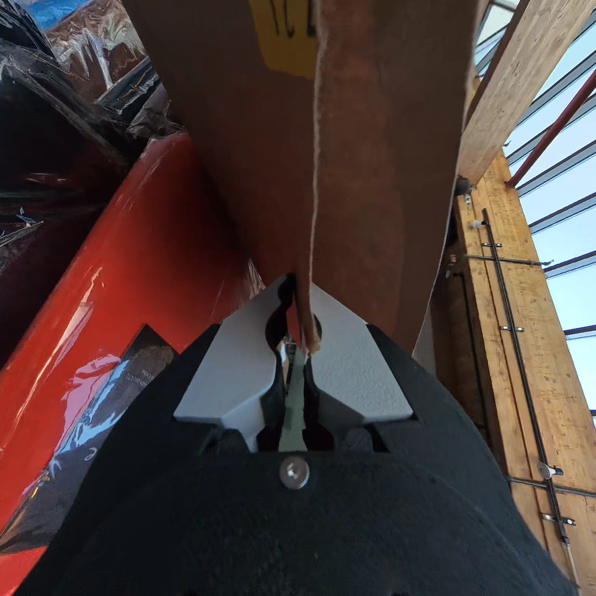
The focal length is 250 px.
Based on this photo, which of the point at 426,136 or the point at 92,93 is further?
the point at 92,93

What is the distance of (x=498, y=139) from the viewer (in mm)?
3258

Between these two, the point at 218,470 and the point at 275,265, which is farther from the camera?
the point at 275,265

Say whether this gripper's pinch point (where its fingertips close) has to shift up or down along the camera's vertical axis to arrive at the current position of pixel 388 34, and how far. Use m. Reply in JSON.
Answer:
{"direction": "up", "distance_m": 0.052}

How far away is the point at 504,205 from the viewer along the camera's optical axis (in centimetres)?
369.8

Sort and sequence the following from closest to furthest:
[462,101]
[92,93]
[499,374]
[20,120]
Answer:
[462,101] < [20,120] < [92,93] < [499,374]

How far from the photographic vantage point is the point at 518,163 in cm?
418.5

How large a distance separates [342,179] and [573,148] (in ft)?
18.22

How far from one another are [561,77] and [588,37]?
523 mm

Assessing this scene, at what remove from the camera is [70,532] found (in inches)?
1.80

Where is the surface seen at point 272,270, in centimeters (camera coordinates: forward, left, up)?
(16.0, 1.6, 1.7)

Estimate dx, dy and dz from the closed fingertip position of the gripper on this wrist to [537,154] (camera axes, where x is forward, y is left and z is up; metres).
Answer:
(3.221, -3.237, 1.920)

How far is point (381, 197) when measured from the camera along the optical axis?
9.6cm

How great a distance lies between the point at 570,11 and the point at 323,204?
4.15 metres

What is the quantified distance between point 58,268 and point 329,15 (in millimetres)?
181

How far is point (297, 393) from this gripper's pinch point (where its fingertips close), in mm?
4216

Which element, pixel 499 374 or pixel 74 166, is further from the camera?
pixel 499 374

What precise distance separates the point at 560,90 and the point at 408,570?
255.76 inches

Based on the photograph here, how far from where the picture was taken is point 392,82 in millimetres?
69

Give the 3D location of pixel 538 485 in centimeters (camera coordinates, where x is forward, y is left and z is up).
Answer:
(219.2, -210.4, -164.2)

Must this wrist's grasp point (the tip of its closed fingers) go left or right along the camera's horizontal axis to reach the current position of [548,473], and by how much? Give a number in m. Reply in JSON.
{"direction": "right", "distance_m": 2.114}

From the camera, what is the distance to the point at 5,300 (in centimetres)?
13.1

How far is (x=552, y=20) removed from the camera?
232.7cm

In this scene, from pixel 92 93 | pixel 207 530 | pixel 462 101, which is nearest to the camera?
pixel 207 530

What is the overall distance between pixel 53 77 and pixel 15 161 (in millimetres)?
57

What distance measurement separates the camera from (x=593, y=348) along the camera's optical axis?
8.966 ft

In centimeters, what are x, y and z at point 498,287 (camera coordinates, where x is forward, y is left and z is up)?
(309.4, -248.7, 12.9)
